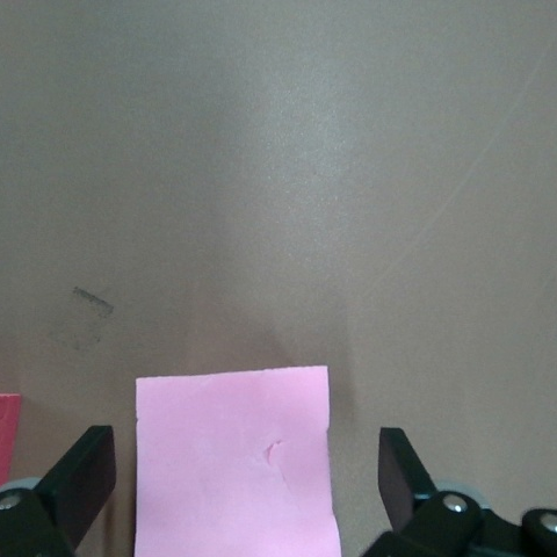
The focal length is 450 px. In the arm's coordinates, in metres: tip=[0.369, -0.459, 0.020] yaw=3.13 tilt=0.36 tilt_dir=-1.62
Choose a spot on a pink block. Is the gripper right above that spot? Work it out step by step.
Pink block: pixel (233, 475)
Going straight down, the gripper lands at: (246, 453)
Offset right in the image ≈ -0.004 m
Offset up in the image ≈ -0.005 m
Image right, in the arm's axes = (cos(yaw), sin(yaw)) = (cos(3.13), sin(3.13)) = (-1.000, 0.012)
Image up, in the arm's axes = (-sin(yaw), cos(yaw)) = (-0.012, -1.000)
Move = offset right × image right + offset up × image up = -0.004 × (-1.000, 0.012) + (-0.005) × (-0.012, -1.000) = (0.004, 0.005) m
Target = tip + move = (0.369, -0.459) + (0.004, 0.005) = (0.373, -0.454) m
Length of the move = √(0.004² + 0.005²) = 0.006 m
Lined up (within 0.02 m)? 0.006 < 0.02, so yes
